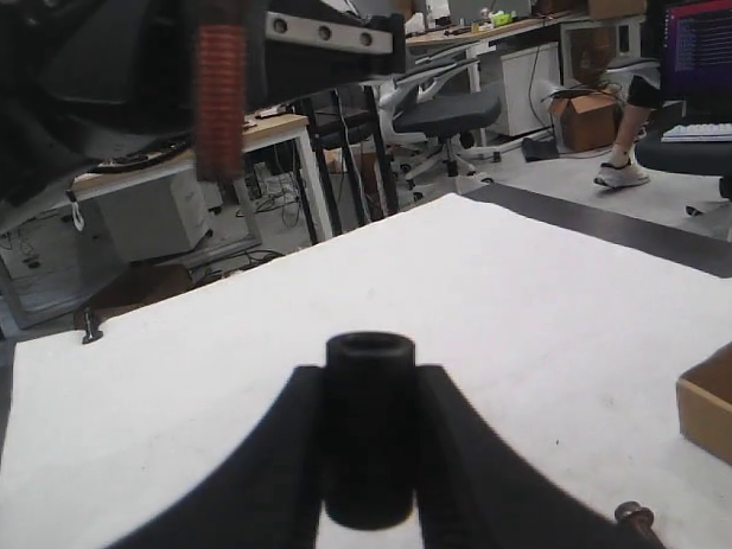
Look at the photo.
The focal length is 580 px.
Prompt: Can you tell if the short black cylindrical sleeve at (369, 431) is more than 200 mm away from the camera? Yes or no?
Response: no

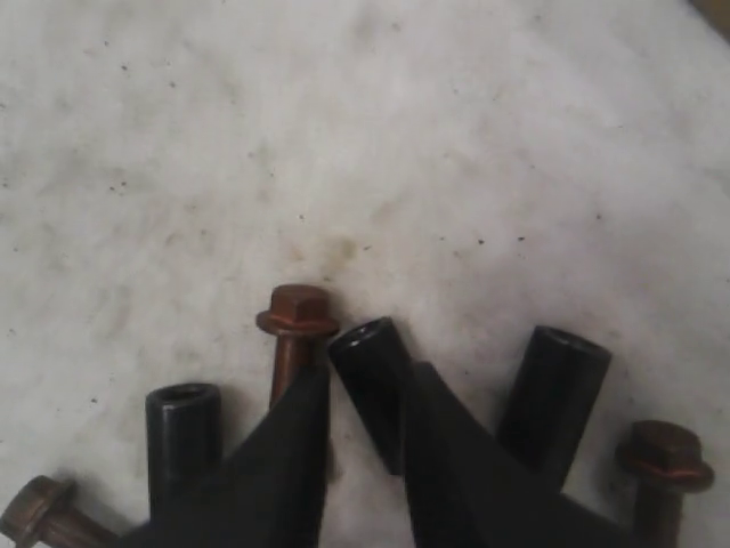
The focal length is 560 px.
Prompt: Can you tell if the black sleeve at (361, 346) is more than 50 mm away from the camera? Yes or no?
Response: yes

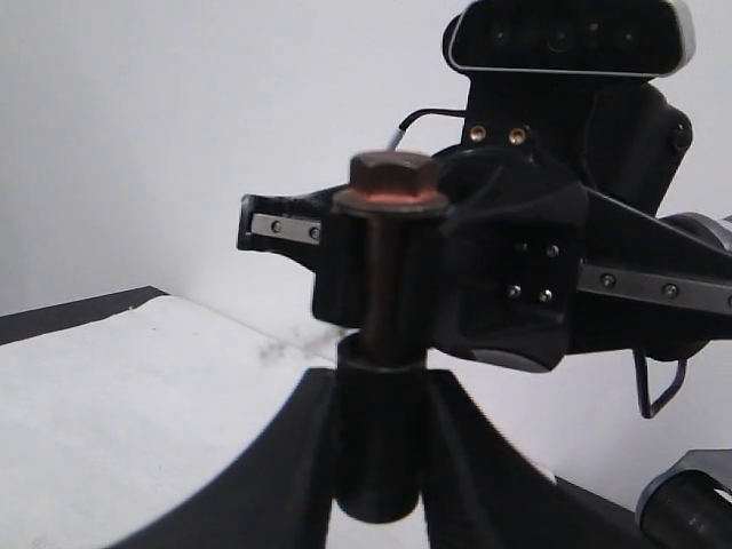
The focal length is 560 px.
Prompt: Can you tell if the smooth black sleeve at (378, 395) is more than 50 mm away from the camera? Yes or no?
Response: yes

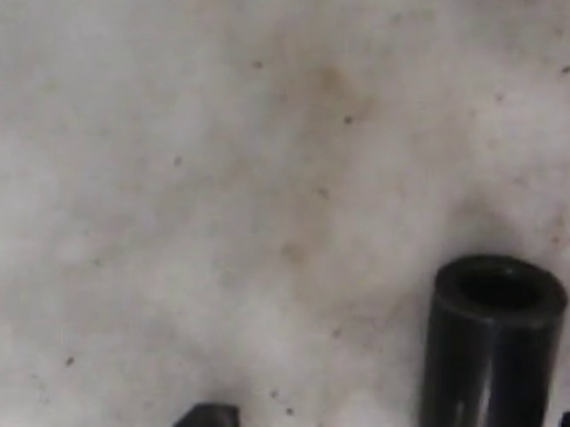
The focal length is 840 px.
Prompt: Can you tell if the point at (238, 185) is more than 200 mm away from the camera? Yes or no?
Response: no

